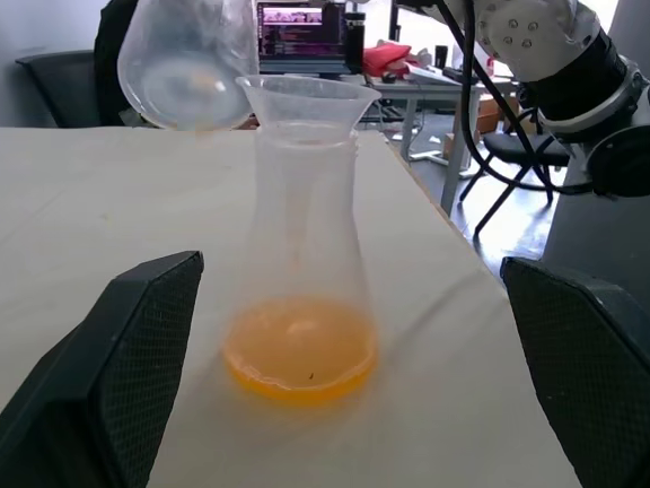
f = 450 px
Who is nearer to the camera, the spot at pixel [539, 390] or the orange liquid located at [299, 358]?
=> The spot at pixel [539, 390].
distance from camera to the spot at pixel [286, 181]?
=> 19.3 cm.
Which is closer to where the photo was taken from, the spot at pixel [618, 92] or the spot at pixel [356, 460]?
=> The spot at pixel [356, 460].
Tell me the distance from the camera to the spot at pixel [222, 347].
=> 24.9 cm.
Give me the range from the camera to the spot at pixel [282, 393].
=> 22.0 cm.
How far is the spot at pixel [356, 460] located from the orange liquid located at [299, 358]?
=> 6.4 cm.
